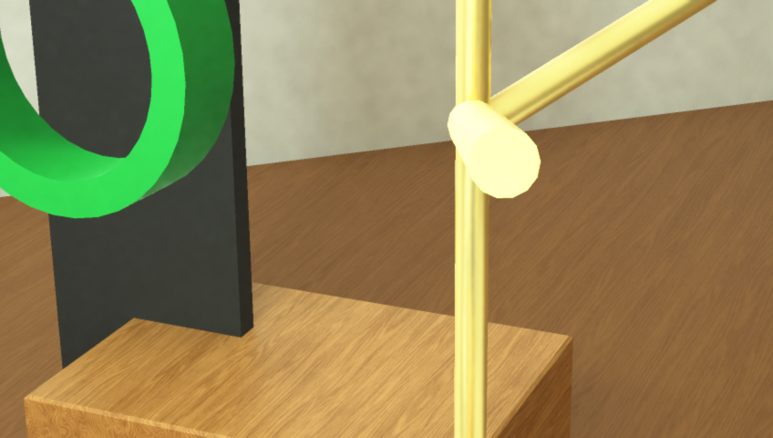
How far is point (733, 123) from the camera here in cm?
359.1

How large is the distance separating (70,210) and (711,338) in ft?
7.150

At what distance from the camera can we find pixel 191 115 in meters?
0.455

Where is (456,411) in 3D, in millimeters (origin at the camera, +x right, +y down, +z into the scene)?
(18, 50, 430)

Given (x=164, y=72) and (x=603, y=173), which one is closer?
(x=164, y=72)

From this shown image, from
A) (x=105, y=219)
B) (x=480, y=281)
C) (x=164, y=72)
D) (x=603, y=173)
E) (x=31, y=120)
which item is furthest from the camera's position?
(x=603, y=173)

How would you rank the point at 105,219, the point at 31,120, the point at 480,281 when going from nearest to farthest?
1. the point at 480,281
2. the point at 31,120
3. the point at 105,219

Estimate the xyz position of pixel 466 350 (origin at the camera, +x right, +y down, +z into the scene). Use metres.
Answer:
(0.020, 0.034, 0.421)

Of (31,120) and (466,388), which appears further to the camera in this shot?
(31,120)

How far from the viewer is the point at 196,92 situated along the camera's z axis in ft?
1.487

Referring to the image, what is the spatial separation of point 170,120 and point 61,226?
1.634m

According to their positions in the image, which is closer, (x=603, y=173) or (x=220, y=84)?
(x=220, y=84)

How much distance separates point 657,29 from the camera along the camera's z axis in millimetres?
418

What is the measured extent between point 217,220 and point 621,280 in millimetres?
1035

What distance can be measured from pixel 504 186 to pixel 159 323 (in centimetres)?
178.4

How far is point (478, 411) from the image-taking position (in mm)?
428

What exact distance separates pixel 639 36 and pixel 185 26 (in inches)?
4.83

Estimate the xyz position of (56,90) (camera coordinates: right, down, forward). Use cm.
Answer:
(-40.0, -15.5, 198.3)

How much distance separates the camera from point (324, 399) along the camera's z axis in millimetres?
1842

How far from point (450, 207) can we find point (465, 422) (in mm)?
2699

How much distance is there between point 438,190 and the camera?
10.549 ft

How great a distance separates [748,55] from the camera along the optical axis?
368.7 centimetres

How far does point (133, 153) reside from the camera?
0.464 metres
